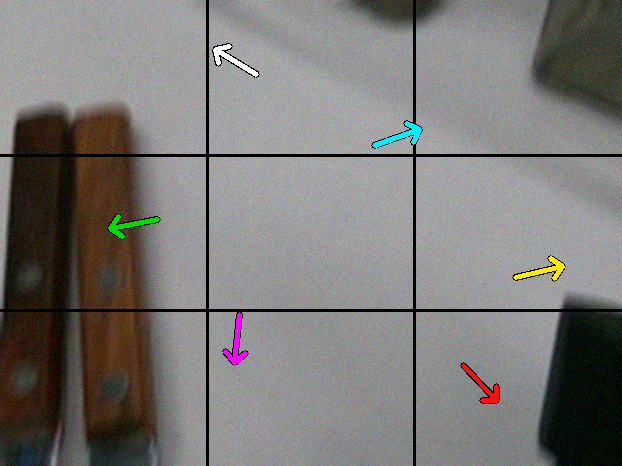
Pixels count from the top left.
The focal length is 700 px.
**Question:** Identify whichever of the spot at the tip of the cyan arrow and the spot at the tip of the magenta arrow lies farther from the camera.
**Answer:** The spot at the tip of the cyan arrow

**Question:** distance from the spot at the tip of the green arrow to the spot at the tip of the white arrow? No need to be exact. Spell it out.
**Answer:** Nine centimetres

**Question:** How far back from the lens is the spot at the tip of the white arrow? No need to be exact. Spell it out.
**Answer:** Twenty-two centimetres

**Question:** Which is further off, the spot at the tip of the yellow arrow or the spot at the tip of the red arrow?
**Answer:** The spot at the tip of the yellow arrow

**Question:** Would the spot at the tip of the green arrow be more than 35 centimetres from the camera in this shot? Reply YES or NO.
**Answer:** NO

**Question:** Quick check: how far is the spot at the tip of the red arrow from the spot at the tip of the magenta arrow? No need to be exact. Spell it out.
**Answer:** Five centimetres

